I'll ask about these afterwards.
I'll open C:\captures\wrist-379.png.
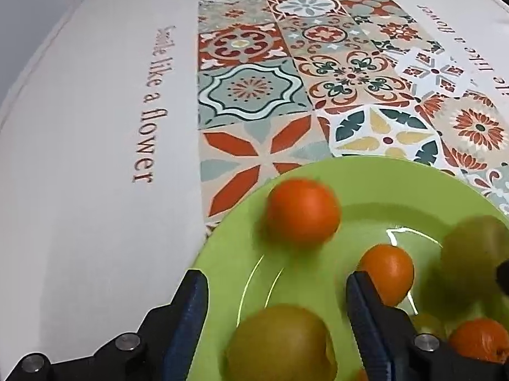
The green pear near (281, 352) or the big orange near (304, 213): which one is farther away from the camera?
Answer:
the big orange
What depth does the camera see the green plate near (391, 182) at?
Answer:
21.4cm
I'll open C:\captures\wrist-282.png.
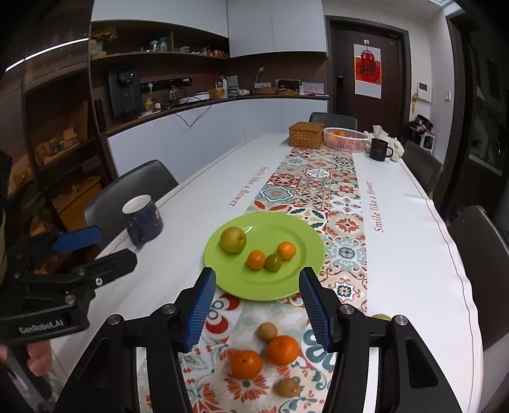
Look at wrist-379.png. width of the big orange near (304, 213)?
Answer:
4.3cm
